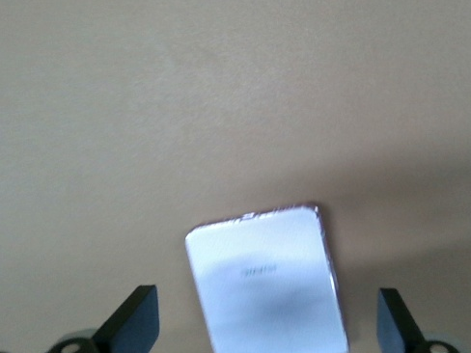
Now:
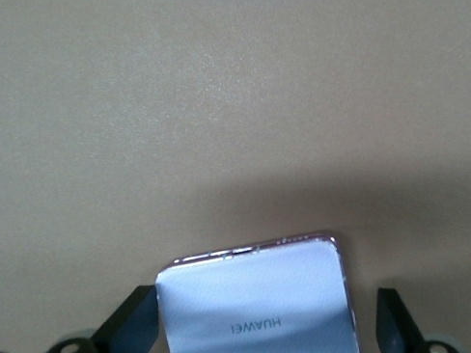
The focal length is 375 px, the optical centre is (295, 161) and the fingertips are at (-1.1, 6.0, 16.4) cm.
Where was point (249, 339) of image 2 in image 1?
[256, 282]
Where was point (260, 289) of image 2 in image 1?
[260, 244]
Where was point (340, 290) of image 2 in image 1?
[319, 245]
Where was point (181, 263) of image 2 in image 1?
[203, 227]
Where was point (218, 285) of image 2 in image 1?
[230, 242]
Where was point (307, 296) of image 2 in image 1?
[295, 249]
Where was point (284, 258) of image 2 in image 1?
[277, 222]
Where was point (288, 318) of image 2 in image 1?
[281, 265]
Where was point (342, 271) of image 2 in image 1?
[321, 231]
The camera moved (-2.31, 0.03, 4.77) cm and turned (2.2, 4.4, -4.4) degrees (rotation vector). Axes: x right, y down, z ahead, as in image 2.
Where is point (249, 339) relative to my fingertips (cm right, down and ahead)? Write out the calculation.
In image 1: (256, 282)
Lens distortion: small
With the camera's turn undone = (256, 282) rotated by (-2.2, -4.4, 4.4) degrees = (216, 295)
Shift in y = 295 − 339 = -44 px
Pixels from centre = 295 − 161 = 134 px
Depth = (focal length × move down − pixels from centre × move ahead) ÷ shift = (375 × 0.03 − 134 × 4.77) ÷ (-44) = (11.25 − 639.18) ÷ (-44) = -627.93 ÷ (-44) = 14.3 cm
Right of the camera = (x − centre x) × depth ÷ focal length = (249 − 295) × 14.3 ÷ 375 = -1.8 cm
Down from the camera = (y − centre y) × depth ÷ focal length = (339 − 161) × 14.3 ÷ 375 = 6.8 cm
From the fingertips = (right, down, depth) − fingertips = (-1.8, 6.8, 14.3) − (-1.1, 6.0, 16.4) = (-0.7, 0.8, -2.1) cm
Would closing now pinch that exact spot? yes
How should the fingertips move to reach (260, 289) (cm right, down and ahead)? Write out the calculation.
In image 1: (260, 244)
Lens distortion: small
With the camera's turn undone = (260, 244) rotated by (-2.2, -4.4, 4.4) degrees = (223, 256)
Shift in x = 223 − 260 = -37 px
Pixels from centre = 223 − 295 = -72 px
Depth = (focal length × move right − pixels from centre × move ahead) ÷ shift = (375 × (-2.31) − (-72) × 4.77) ÷ (-37) = (-866.25 − (-343.44)) ÷ (-37) = -522.81 ÷ (-37) = 14.1 cm
Right of the camera = (x − centre x) × depth ÷ focal length = (260 − 295) × 14.1 ÷ 375 = -1.3 cm
Down from the camera = (y − centre y) × depth ÷ focal length = (289 − 161) × 14.1 ÷ 375 = 4.8 cm
From the fingertips = (right, down, depth) − fingertips = (-1.3, 4.8, 14.1) − (-1.1, 6.0, 16.4) = (-0.2, -1.2, -2.3) cm
Would closing now pinch that exact spot? maybe
